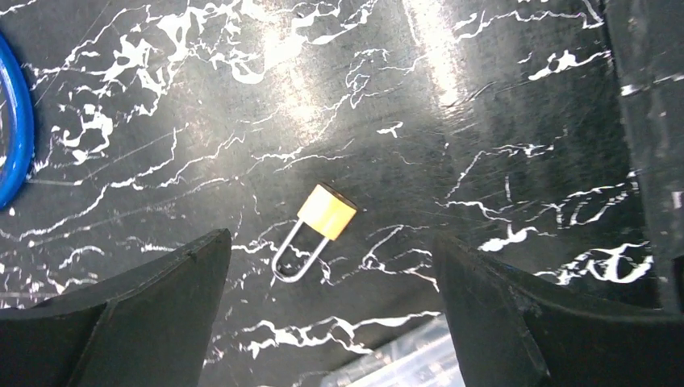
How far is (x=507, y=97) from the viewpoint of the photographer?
0.687 feet

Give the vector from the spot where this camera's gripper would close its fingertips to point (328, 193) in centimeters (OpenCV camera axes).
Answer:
(-0.2, -1.9, 6.8)

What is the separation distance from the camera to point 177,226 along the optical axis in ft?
0.808

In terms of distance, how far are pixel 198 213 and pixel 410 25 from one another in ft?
0.604

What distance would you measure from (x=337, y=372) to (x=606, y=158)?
227mm

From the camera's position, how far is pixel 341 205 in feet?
0.704

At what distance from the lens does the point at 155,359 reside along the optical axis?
0.089m

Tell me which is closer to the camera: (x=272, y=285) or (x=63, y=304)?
(x=63, y=304)

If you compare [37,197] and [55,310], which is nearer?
[55,310]

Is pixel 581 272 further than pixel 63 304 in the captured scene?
Yes

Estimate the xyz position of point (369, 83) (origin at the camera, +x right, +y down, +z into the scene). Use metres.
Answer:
(0.021, -0.070, 0.215)

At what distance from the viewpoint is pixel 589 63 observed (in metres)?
0.202

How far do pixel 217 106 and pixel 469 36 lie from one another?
0.162 meters

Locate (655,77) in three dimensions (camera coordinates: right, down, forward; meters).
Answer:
(0.186, -0.069, 0.201)

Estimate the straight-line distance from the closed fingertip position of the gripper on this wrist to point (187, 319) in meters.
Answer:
0.064

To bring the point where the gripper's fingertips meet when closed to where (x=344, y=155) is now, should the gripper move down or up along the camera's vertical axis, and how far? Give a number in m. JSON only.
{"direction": "up", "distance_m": 0.044}

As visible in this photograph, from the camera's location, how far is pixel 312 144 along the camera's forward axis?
22.6cm

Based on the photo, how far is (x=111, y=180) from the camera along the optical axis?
0.800 ft

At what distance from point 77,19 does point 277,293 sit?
0.225 meters

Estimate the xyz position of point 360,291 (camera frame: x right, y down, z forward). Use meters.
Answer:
(0.017, 0.066, 0.243)

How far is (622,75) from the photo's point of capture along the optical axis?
0.666ft

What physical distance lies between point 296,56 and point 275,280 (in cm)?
15.1

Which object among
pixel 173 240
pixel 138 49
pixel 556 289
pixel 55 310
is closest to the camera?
pixel 55 310

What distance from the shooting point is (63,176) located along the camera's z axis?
0.247 metres

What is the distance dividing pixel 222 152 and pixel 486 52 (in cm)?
17.7

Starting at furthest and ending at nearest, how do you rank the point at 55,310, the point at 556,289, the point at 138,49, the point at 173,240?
the point at 173,240 → the point at 138,49 → the point at 556,289 → the point at 55,310

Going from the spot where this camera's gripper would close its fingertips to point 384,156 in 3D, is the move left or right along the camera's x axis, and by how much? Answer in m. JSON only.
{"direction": "right", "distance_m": 0.033}
